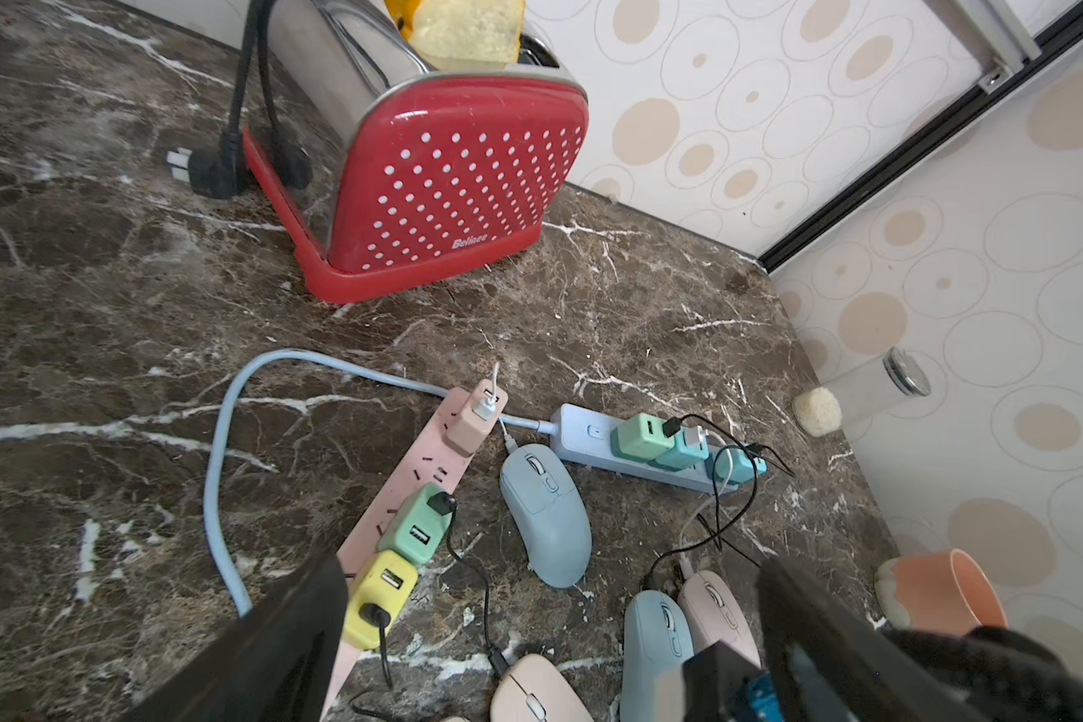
First claim: the blue mouse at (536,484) is closer to the camera than the yellow charger. Second claim: the yellow charger is closer to the camera than the blue mouse. Which should be rejected, the first claim or the second claim?
the first claim

If the photo were flipped upside down, which of the yellow charger or the pink power strip would end up nearer the bottom edge?
the pink power strip

Of the blue mouse and the yellow charger, is the yellow charger the one that isn't nearer the camera?
no

